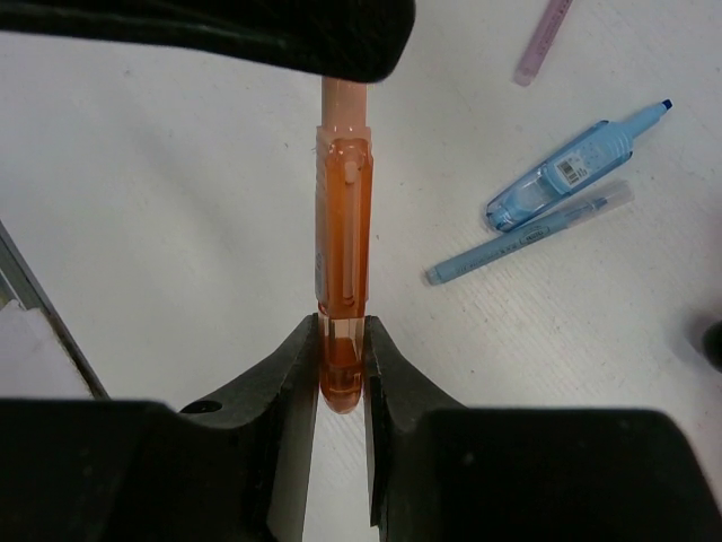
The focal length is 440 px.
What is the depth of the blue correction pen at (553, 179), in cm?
23.8
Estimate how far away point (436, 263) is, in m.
0.261
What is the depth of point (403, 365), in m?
0.100
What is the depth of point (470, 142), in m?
0.261
